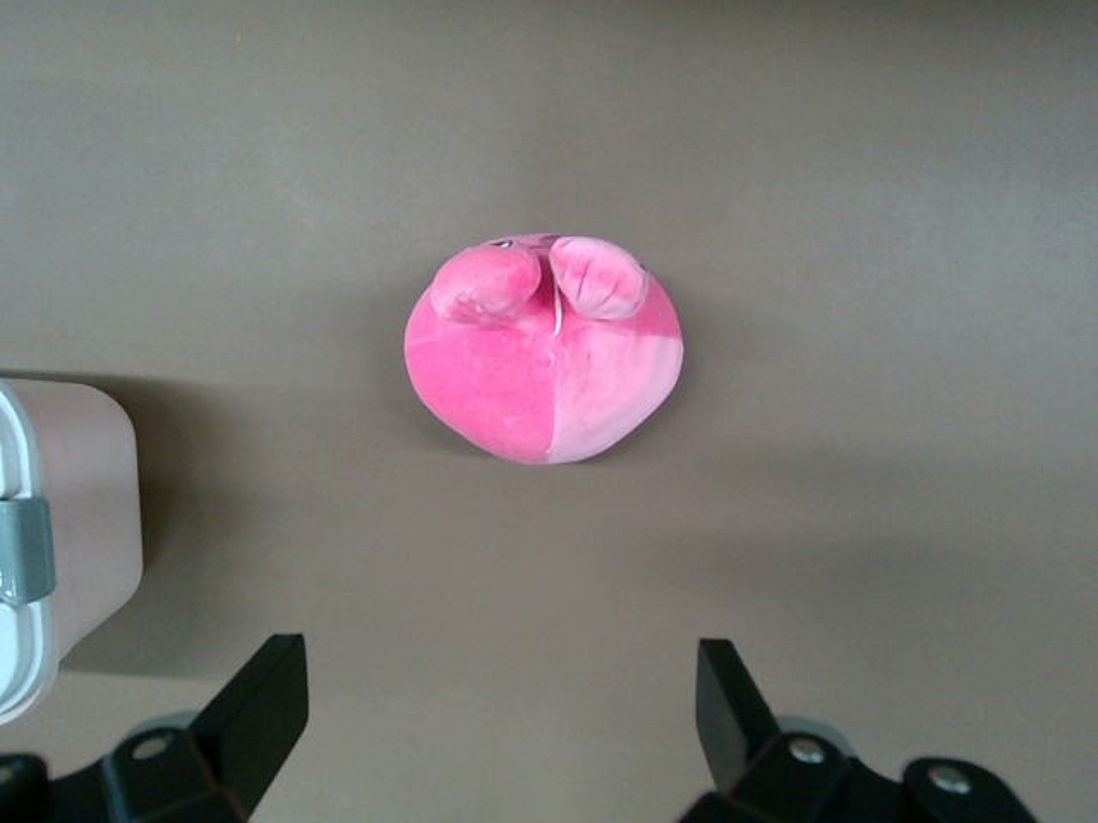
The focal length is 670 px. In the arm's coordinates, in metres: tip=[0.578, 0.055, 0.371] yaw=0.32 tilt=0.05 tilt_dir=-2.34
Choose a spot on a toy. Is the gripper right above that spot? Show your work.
Toy: at (542, 338)
Where the gripper would land: (551, 453)
Error right in the picture: about -0.003 m
Error up in the picture: about 0.071 m
Picture right, in the arm's axes = (cos(yaw), sin(yaw)) = (cos(0.32), sin(0.32)) = (0.949, 0.315)
Picture up, in the arm's axes = (-sin(yaw), cos(yaw)) = (-0.315, 0.949)
Move = error right * picture right + error up * picture up = -0.003 * (0.949, 0.315) + 0.071 * (-0.315, 0.949) = (-0.025, 0.066) m
Target = tip + move = (0.578, 0.055) + (-0.025, 0.066) = (0.553, 0.121) m
Distance to move = sqrt((-0.025)^2 + 0.066^2) = 0.071 m
Lined up (within 0.02 m)? 0.071 >= 0.02, so no
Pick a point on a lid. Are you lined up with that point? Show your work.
Lid: at (28, 647)
Where the gripper would land: (551, 453)
Error right in the picture: about -0.333 m
Error up in the picture: about -0.120 m
Picture right, in the arm's axes = (cos(yaw), sin(yaw)) = (cos(0.32), sin(0.32)) = (0.949, 0.315)
Picture up, in the arm's axes = (-sin(yaw), cos(yaw)) = (-0.315, 0.949)
Move = error right * picture right + error up * picture up = -0.333 * (0.949, 0.315) + (-0.120) * (-0.315, 0.949) = (-0.278, -0.219) m
Target = tip + move = (0.578, 0.055) + (-0.278, -0.219) = (0.300, -0.164) m
Distance to move = sqrt((-0.278)^2 + (-0.219)^2) = 0.354 m
Lined up (within 0.02 m)? 0.354 >= 0.02, so no
